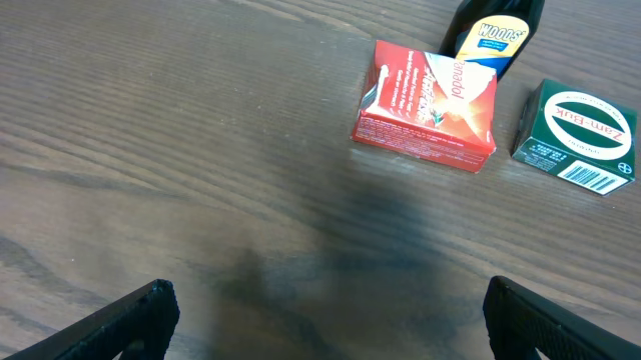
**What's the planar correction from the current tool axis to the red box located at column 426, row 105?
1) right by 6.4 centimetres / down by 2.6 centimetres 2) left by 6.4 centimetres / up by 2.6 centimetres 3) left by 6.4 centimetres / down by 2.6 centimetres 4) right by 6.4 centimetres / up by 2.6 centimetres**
4

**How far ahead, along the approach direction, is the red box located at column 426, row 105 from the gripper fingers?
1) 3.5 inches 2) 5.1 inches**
2

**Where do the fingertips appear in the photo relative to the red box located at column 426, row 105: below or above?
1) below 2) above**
1

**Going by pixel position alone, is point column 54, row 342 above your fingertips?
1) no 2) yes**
1

